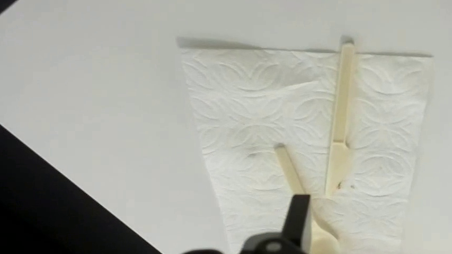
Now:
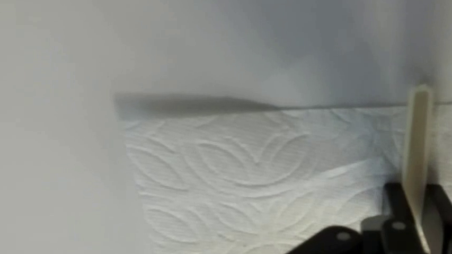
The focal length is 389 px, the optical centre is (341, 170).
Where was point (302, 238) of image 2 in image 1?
[276, 123]
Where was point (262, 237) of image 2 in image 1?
[253, 120]
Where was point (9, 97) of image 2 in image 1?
[123, 31]
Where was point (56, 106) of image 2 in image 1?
[146, 38]
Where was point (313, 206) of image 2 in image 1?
[282, 105]
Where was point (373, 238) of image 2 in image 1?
on the gripper
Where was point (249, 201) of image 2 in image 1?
[246, 99]
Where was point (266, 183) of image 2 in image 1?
[255, 89]
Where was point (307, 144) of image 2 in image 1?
[277, 69]
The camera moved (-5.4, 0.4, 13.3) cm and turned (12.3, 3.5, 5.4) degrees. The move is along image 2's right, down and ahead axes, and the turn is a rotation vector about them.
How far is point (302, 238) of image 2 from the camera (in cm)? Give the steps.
Match in image 1: (276, 123)
Lens distortion: small
With the camera's turn undone = (276, 123) rotated by (-12.3, -3.5, -5.4) degrees = (251, 214)
Disparity in x = 251 - 302 = -51 px
Pixels from centre = 251 - 341 = -90 px
Depth = (focal length * move right - pixels from centre * move ahead) / disparity = (389 * (-5.4) - (-90) * 13.3) / (-51) = (-2100.6 - (-1197)) / (-51) = -903.6 / (-51) = 17.7 cm
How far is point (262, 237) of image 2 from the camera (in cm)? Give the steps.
Match in image 1: (253, 120)
Lens distortion: small
With the camera's turn undone = (253, 120) rotated by (-12.3, -3.5, -5.4) degrees = (227, 213)
Disparity in x = 227 - 262 = -35 px
Pixels from centre = 227 - 341 = -114 px
Depth = (focal length * move right - pixels from centre * move ahead) / disparity = (389 * (-5.4) - (-114) * 13.3) / (-35) = (-2100.6 - (-1516.2)) / (-35) = -584.4 / (-35) = 16.7 cm
